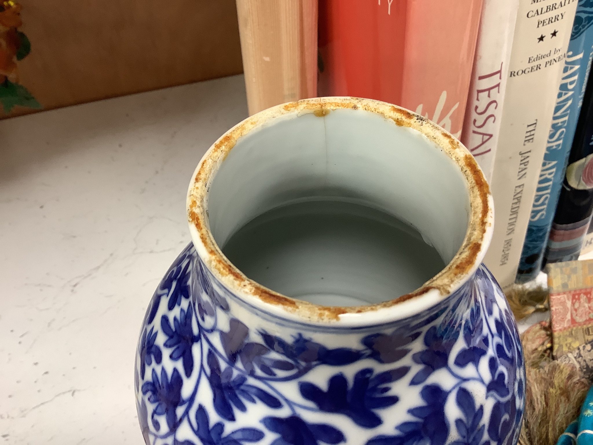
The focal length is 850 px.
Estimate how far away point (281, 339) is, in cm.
27.7
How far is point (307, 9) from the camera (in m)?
0.384
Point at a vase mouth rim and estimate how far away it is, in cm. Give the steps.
Position in the image: (346, 313)
Endpoints: (189, 216), (492, 225)
Apparent size = sqrt((492 - 189)**2 + (225 - 216)**2) = 303 px
Actual size ~ 10.0 cm
Distance from the camera = focal length * actual size / apparent size = 850 * 10.0 / 303 = 28.1 cm
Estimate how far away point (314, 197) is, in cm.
37.3
